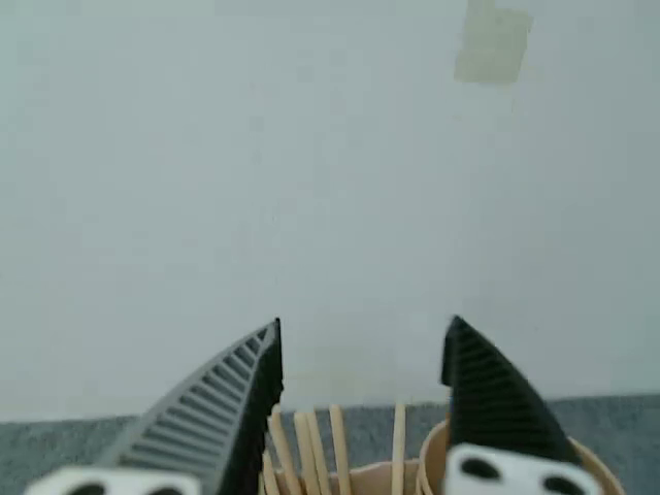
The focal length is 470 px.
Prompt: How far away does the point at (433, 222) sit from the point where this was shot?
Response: roughly 444 mm

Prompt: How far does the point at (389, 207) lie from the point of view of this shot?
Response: roughly 431 mm

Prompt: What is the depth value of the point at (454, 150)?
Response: roughly 412 mm

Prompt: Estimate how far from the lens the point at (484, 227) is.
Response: roughly 453 mm

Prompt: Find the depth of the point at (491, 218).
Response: roughly 449 mm

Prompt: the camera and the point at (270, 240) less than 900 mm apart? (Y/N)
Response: Y

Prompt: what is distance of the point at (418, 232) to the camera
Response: roughly 449 mm

